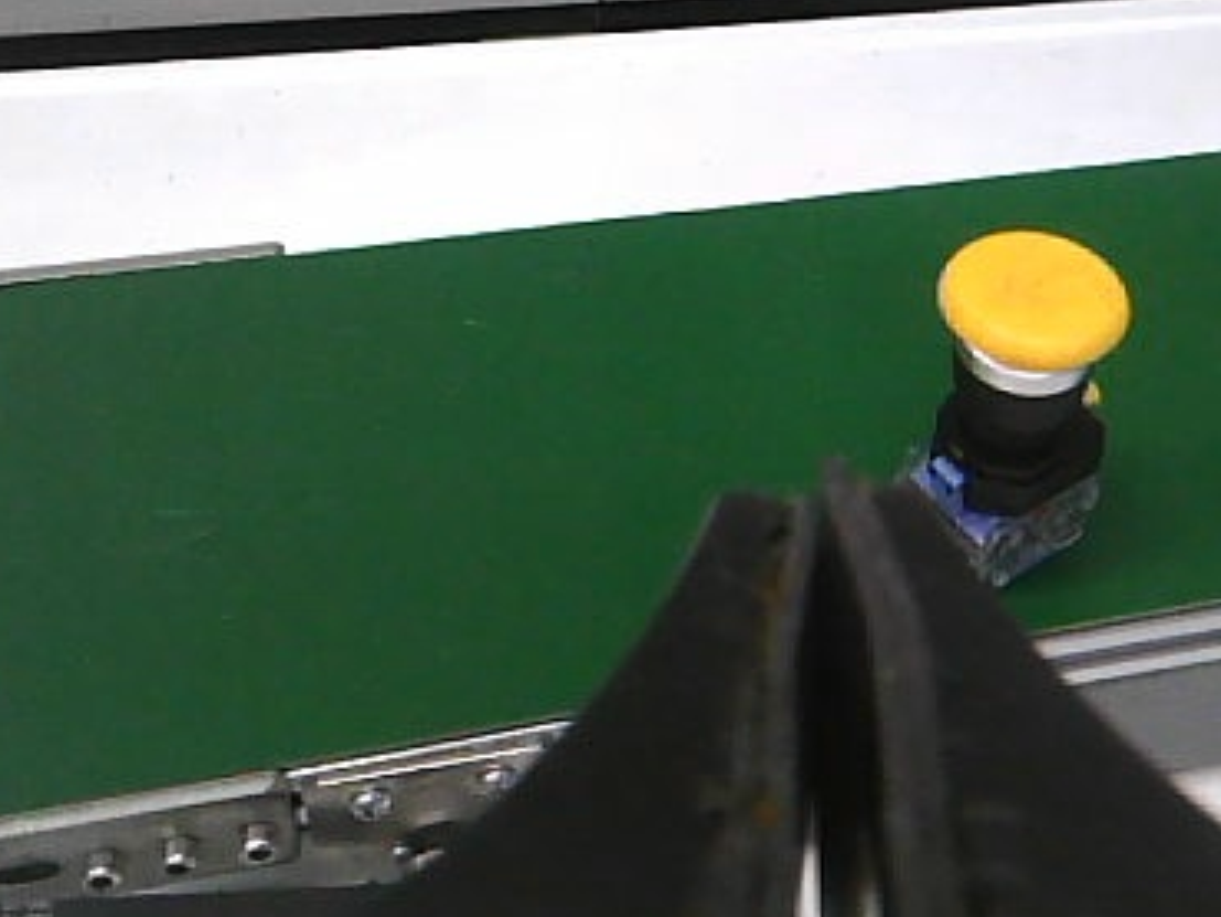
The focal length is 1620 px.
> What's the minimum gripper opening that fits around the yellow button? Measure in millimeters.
My estimate is 36mm.
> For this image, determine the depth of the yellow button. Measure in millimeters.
317mm.
